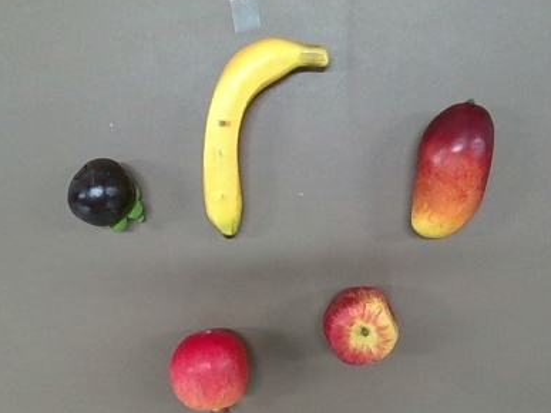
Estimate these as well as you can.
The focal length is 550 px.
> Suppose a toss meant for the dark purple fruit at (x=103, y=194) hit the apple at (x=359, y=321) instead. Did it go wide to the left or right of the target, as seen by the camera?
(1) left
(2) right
2
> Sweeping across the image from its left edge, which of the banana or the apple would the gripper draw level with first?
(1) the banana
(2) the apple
1
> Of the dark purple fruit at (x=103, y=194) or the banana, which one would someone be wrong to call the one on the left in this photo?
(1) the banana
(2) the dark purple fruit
1
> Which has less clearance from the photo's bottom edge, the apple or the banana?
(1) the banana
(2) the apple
2
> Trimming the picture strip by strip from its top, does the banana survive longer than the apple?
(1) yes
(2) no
2
